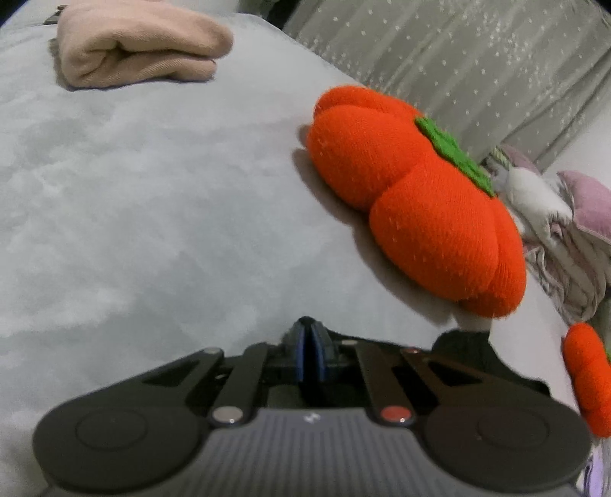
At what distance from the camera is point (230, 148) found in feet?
0.821

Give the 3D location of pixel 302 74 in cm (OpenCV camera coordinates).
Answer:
(-2.3, -46.5, 59.4)

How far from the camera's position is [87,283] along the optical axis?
0.376 feet

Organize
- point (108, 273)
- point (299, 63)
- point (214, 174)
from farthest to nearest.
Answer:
1. point (299, 63)
2. point (214, 174)
3. point (108, 273)

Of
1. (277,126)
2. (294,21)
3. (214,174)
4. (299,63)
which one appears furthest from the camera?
(294,21)

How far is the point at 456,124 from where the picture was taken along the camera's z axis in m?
1.827

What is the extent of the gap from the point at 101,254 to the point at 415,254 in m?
0.229

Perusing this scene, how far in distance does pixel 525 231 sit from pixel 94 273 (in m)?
1.092

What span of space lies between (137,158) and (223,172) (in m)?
0.074

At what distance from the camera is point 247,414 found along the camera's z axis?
60 mm

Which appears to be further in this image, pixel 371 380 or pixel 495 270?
pixel 495 270

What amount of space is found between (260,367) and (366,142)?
8.83 inches

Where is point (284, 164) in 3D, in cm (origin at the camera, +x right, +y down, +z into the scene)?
(-2.8, -10.0, 28.0)

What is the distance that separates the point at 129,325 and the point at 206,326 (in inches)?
1.65

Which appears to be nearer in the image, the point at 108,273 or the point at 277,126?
the point at 108,273

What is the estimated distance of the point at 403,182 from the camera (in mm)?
240

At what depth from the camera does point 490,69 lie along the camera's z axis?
145.1 centimetres

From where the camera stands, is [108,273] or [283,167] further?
[283,167]

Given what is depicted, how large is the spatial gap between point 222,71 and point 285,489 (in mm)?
498

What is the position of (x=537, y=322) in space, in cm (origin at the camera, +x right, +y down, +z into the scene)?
(53.0, 14.0, 50.3)

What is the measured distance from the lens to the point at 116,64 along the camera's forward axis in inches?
8.07

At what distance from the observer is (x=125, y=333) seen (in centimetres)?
11.5

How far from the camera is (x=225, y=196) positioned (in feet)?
0.683
